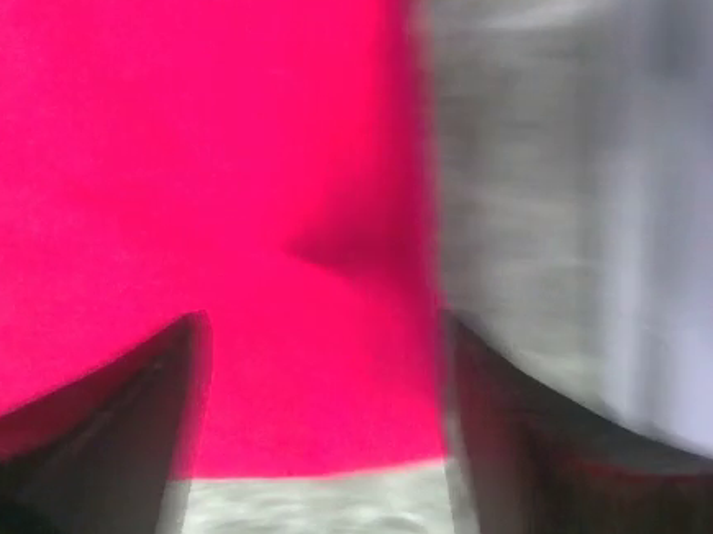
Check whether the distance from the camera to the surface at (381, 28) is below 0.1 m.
No.

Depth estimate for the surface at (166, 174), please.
I'd say 0.171 m.

